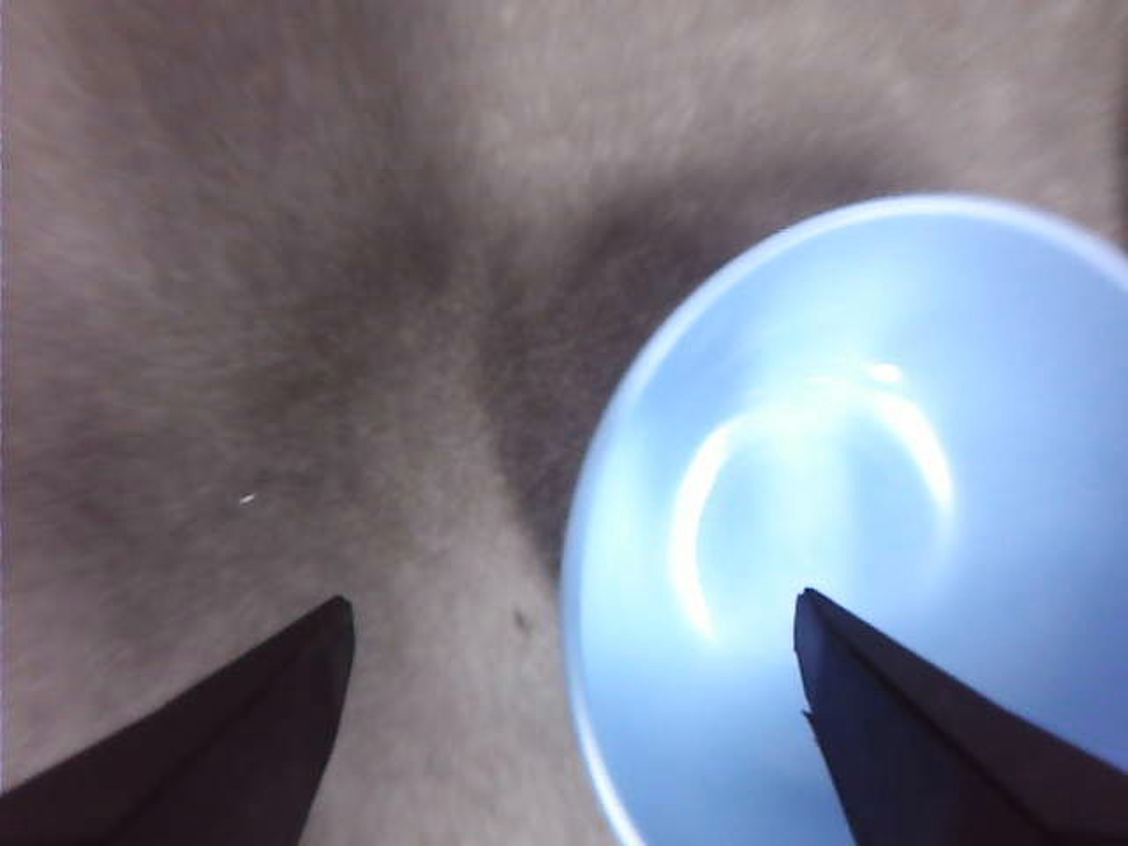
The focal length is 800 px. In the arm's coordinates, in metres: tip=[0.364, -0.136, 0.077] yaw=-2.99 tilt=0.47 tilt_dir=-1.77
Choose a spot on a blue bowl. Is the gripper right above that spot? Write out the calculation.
Blue bowl: pixel (875, 418)
Going straight down, the gripper lands at: (562, 598)
Offset right in the image ~ 0.078 m
Offset up in the image ~ 0.036 m
Image right, in the arm's axes = (cos(yaw), sin(yaw)) = (cos(-2.99), sin(-2.99)) = (-0.989, -0.151)
Image up, in the arm's axes = (-sin(yaw), cos(yaw)) = (0.151, -0.989)
Move = offset right * image right + offset up * image up = 0.078 * (-0.989, -0.151) + 0.036 * (0.151, -0.989) = (-0.072, -0.047) m
Goal = tip + move = (0.364, -0.136) + (-0.072, -0.047) = (0.292, -0.183) m
Distance to move = sqrt((-0.072)**2 + (-0.047)**2) = 0.086 m
Lined up (within 0.02 m)? 0.086 >= 0.02, so no
